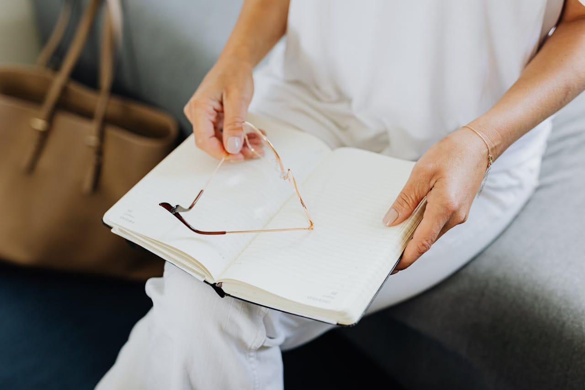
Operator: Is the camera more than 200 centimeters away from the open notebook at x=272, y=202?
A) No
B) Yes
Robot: A
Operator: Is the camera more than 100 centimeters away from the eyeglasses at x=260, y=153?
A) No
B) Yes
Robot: A
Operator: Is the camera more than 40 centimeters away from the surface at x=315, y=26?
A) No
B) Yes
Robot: B
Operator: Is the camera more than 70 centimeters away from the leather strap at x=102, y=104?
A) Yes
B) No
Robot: A
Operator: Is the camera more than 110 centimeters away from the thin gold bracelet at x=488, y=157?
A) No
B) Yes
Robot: A
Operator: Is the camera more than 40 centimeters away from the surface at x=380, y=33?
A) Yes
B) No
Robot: A
